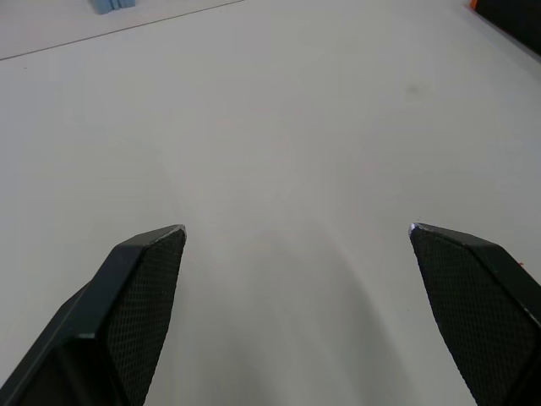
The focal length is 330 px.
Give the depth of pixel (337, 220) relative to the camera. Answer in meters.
0.148
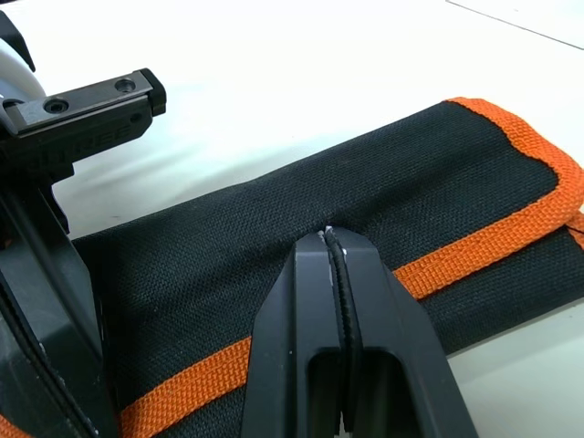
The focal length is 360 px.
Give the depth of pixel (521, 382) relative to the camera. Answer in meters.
0.084
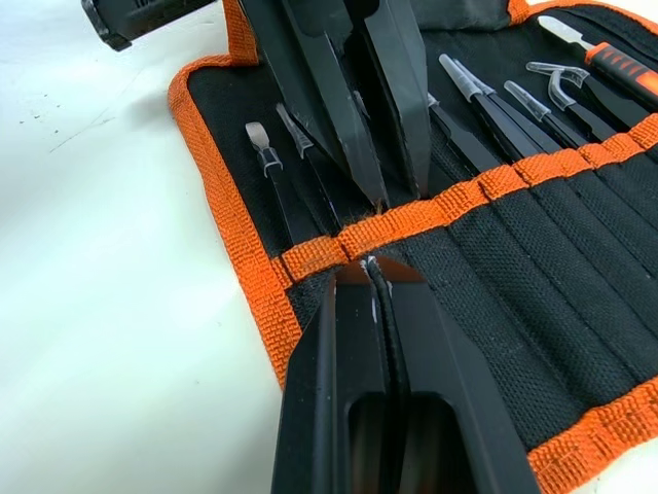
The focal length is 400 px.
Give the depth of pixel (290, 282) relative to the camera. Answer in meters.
0.109
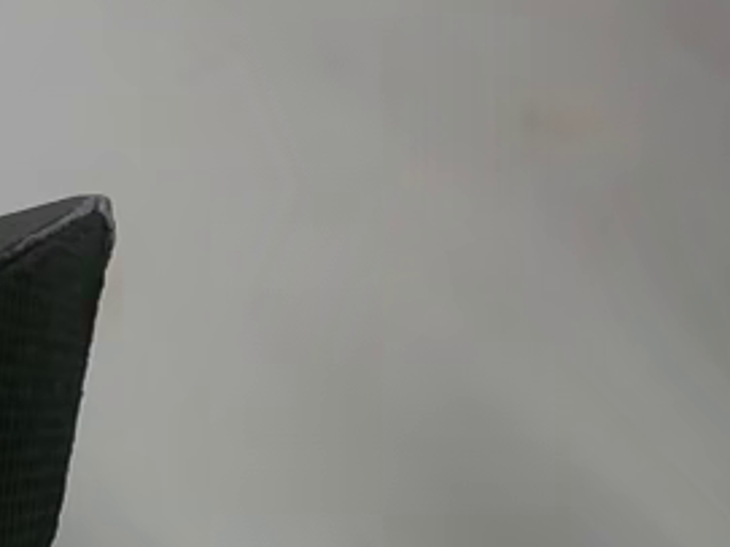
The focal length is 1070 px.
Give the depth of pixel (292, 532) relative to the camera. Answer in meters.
0.155
